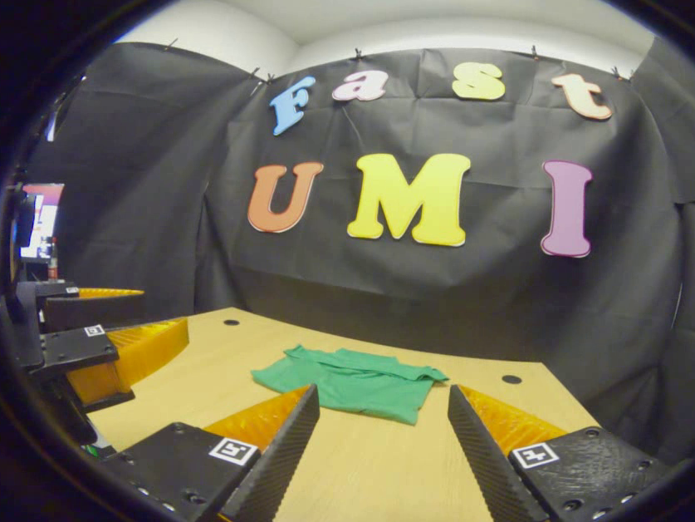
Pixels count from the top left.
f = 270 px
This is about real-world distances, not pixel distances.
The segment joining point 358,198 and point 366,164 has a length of fourteen centimetres.
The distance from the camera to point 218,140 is one hundred two centimetres.
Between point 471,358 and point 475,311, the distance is seventeen centimetres.
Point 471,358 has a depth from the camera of sixty-six centimetres.
